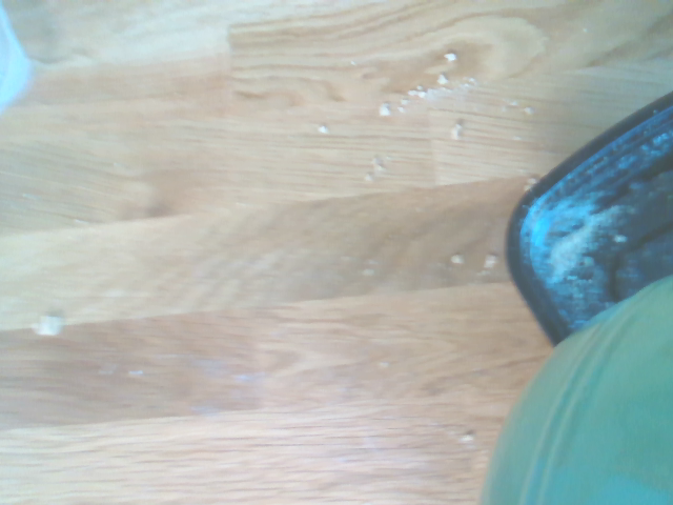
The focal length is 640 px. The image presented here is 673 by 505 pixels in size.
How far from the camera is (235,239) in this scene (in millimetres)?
314

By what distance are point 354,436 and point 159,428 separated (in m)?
0.093

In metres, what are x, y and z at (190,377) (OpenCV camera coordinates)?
(-0.071, 0.062, 0.307)

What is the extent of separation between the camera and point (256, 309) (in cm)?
30.8

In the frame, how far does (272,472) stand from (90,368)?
103mm

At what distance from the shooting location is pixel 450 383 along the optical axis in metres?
0.290

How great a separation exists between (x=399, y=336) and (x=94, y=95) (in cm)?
20.0

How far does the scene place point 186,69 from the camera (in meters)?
0.330

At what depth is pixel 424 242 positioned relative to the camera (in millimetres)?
302

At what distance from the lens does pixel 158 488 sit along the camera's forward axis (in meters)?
0.300

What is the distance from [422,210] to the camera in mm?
305

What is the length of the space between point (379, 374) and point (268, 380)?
0.172 ft

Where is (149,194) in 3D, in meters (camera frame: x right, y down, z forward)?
(-0.095, -0.027, 0.323)

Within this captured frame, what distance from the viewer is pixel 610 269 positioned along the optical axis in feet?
0.931

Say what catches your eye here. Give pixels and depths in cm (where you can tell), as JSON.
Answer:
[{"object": "bowl", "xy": [589, 421]}, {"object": "box", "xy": [589, 231], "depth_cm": 28.5}]
